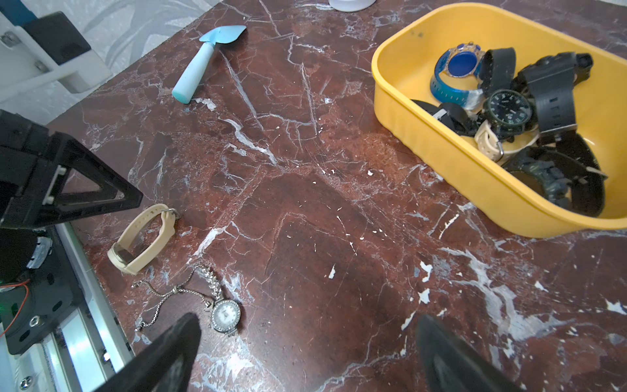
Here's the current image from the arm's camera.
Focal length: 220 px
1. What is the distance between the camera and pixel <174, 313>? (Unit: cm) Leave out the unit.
22.1
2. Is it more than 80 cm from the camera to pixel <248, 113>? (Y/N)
N
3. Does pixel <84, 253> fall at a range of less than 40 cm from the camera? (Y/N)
Y
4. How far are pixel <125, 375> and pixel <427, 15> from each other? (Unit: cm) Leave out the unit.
36.3
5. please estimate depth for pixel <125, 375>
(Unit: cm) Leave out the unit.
6.3
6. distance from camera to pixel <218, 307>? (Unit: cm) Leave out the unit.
20.7
